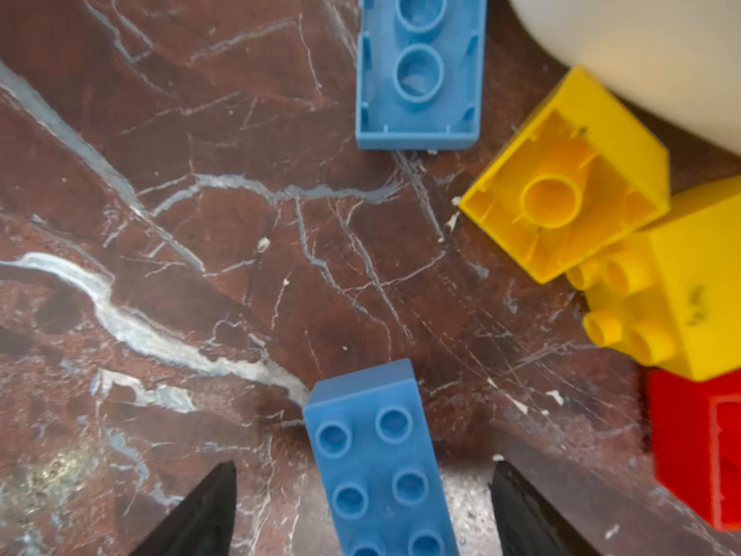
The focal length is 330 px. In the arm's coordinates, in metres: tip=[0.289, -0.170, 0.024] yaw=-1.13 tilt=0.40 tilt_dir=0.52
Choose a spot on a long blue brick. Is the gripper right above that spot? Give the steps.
Long blue brick: at (382, 475)
Going straight down, the gripper lands at: (361, 480)
Error right in the image ≈ 0.006 m
Error up in the image ≈ 0.007 m
Image right, in the arm's axes = (cos(yaw), sin(yaw)) = (cos(-1.13), sin(-1.13)) = (0.427, -0.904)
Image up, in the arm's axes = (-sin(yaw), cos(yaw)) = (0.904, 0.427)
Move = error right * image right + error up * image up = 0.006 * (0.427, -0.904) + 0.007 * (0.904, 0.427) = (0.009, -0.002) m
Goal = tip + move = (0.289, -0.170) + (0.009, -0.002) = (0.298, -0.172) m
Length of the move = sqrt(0.009^2 + (-0.002)^2) = 0.009 m
Lined up (within 0.02 m)? 0.009 < 0.02, so yes
